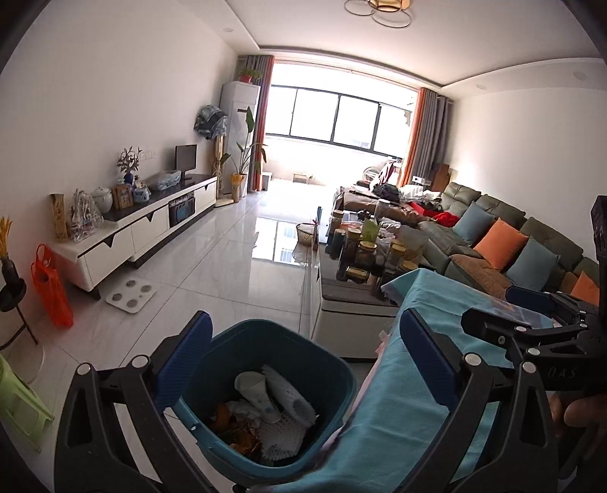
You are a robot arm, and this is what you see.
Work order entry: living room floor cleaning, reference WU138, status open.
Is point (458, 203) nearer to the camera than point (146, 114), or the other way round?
I'd say point (146, 114).
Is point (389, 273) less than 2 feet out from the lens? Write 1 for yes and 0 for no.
0
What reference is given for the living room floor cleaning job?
The reference for that job is WU138.
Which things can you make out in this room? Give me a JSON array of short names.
["bin", "sofa", "cushions", "TV cabinet", "small monitor", "potted plant", "curtains", "window", "coffee table", "jars", "bag", "stool", "ceiling light", "gripper"]
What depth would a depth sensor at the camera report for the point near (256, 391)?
About 0.9 feet from the camera.
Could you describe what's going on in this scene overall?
This is a bright living room with a glossy tiled floor, a long white cabinet along the left wall and a cushion-covered sofa on the right. A crowded coffee table stands in the middle, and large windows light the far end. In the foreground, dark gripper jaws frame an open container with rubbish in it.
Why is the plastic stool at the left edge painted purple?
It's green, not purple.
